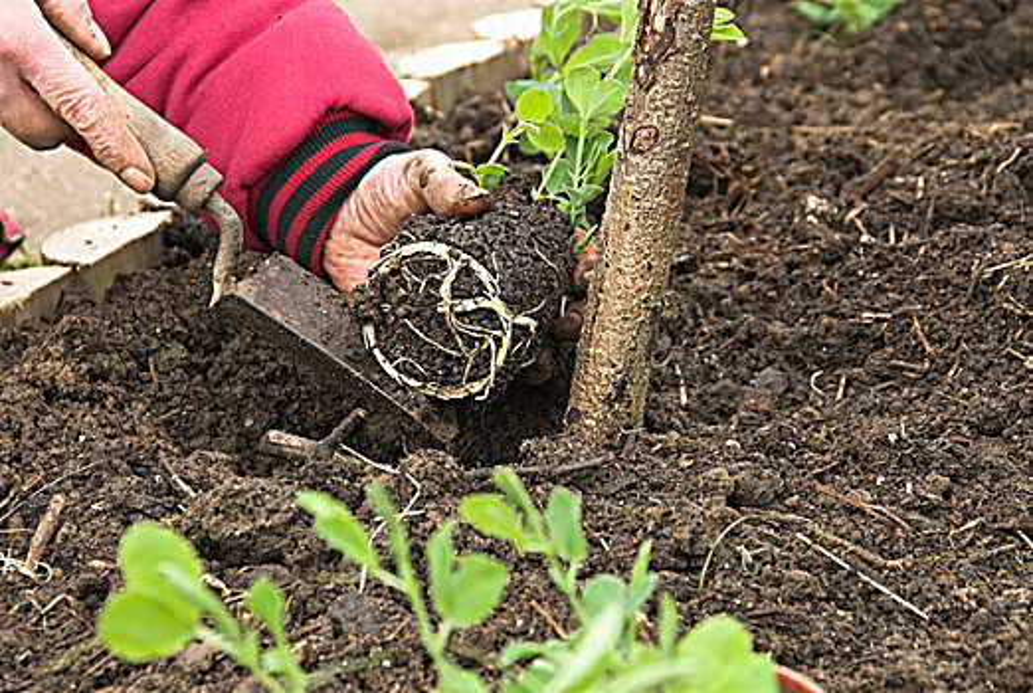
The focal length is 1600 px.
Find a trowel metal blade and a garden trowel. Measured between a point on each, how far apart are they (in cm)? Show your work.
Trowel metal blade: at (329, 345), depth ≈ 81.3 cm
Garden trowel: at (276, 284), depth ≈ 81.2 cm
Offset across the image ≈ 4.1 cm
Depth offset = 81.3 − 81.2 = 0.1 cm
Distance = √(offset across the image² + depth offset²) = √(4.1² + 0.1²) = 4.1 cm
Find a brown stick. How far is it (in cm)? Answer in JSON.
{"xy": [44, 531], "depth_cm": 75.5}
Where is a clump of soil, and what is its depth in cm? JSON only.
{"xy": [468, 296], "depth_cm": 78.6}
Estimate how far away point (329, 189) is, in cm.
88.8
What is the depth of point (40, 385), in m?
0.859
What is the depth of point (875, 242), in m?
0.952
